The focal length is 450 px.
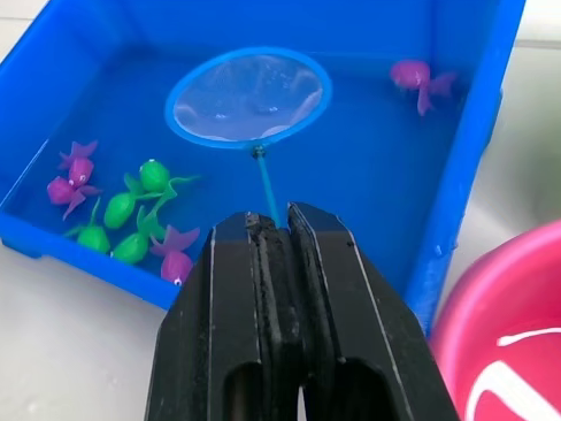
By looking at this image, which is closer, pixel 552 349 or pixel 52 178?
pixel 552 349

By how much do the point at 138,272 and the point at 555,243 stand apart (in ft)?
0.52

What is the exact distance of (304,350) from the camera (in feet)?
0.20

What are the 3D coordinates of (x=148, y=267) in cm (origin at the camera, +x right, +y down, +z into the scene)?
(-7.5, 3.2, 25.0)

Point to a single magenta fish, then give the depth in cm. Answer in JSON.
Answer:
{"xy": [416, 79], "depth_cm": 25.3}

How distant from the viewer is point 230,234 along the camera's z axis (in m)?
0.07

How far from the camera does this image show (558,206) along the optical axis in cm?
22.3

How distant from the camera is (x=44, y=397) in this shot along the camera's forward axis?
0.834 ft

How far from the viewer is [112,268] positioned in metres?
0.20

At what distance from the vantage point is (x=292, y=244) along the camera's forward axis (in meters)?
0.08

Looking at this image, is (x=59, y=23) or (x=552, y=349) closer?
(x=552, y=349)

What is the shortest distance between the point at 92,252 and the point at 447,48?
0.21m

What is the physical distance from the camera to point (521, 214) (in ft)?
0.74

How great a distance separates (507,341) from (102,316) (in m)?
0.21

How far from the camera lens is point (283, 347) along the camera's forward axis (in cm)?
6.1

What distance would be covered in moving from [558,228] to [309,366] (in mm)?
116

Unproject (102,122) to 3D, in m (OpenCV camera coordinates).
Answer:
(-0.135, -0.066, 0.330)

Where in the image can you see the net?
(247, 99)

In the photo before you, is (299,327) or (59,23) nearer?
(299,327)
